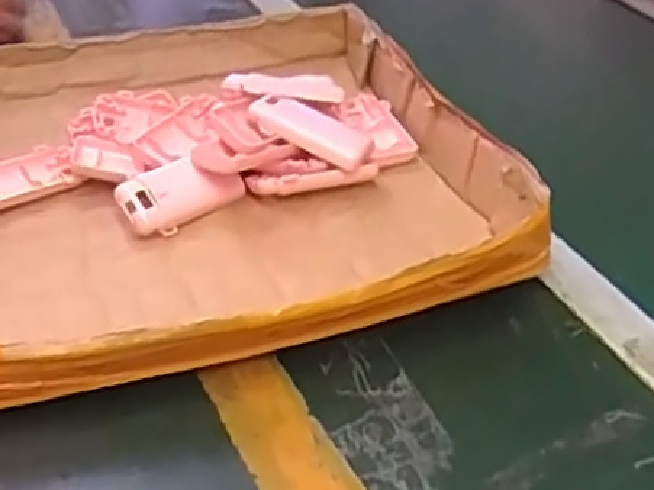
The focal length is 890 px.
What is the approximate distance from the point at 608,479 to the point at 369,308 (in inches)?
6.05

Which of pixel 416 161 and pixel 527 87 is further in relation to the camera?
pixel 527 87

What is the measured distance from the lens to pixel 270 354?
0.515 m

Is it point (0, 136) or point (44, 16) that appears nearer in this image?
point (0, 136)

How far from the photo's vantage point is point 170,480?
451 millimetres

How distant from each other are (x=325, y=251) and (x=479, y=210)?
4.60 inches

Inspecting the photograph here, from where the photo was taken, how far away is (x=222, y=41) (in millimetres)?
744

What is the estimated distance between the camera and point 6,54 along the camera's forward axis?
2.193 feet

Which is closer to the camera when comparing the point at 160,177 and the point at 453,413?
the point at 453,413

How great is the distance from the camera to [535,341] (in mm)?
555

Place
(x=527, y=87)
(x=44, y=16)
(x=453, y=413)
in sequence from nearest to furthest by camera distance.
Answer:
(x=453, y=413) → (x=44, y=16) → (x=527, y=87)

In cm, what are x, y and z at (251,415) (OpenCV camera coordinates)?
(-4.2, 9.4, 49.1)

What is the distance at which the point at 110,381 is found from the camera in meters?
0.477

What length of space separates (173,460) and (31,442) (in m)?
0.077

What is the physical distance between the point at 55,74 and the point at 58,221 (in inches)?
6.11

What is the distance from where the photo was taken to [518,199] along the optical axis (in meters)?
0.585

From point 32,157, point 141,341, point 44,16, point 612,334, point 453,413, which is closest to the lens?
point 141,341

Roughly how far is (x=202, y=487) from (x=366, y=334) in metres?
0.140

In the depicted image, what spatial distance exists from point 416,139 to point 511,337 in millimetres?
217

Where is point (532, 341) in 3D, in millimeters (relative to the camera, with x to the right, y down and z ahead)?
(126, 59, 555)

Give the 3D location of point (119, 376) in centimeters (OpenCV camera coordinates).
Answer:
(-11.1, 7.1, 47.5)

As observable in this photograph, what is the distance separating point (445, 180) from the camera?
27.03 inches

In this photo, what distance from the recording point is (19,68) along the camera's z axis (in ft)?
2.229
